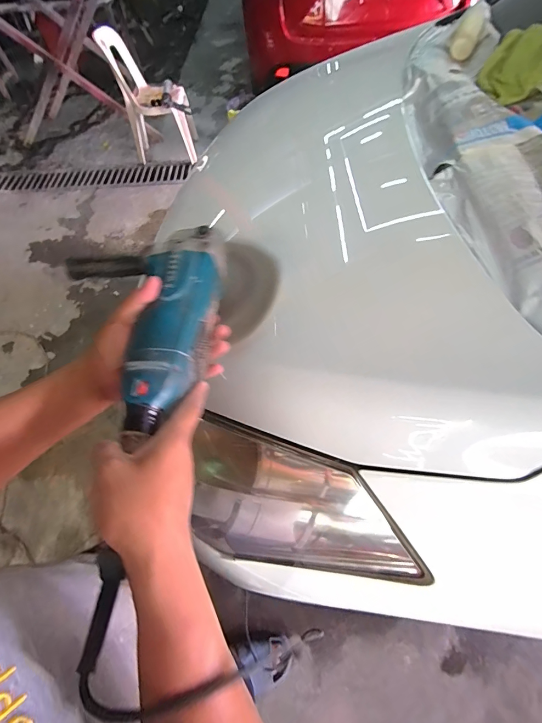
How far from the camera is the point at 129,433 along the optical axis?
1.067 feet

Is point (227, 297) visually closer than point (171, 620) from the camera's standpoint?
No

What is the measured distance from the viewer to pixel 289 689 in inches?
41.56

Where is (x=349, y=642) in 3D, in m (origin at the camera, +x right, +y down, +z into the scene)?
(0.237, 0.840, 1.100)

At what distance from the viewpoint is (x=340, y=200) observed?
5.660 feet

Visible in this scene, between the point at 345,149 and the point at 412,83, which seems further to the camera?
the point at 345,149

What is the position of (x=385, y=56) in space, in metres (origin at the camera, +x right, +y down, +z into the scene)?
(0.469, -1.252, 1.396)

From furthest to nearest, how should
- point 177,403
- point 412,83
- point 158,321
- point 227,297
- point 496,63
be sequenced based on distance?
point 412,83 > point 496,63 > point 227,297 > point 158,321 > point 177,403

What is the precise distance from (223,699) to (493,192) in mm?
637

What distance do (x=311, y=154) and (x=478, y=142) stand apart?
1260 mm

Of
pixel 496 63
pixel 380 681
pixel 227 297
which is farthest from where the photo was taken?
pixel 380 681

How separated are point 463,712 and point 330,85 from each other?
7.052 ft

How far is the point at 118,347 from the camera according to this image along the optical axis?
1.320ft

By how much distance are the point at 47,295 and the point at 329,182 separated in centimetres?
166.2

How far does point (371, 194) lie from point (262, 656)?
1.930 meters

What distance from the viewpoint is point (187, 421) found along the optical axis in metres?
0.332

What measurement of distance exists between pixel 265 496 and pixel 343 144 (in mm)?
1848

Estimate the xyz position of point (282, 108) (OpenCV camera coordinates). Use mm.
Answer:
(46, -996, 1355)

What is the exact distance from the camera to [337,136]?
1.727m

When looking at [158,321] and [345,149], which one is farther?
[345,149]

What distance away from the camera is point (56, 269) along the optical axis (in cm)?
216.1

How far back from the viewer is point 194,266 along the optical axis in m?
0.427

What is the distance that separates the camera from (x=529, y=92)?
0.611m
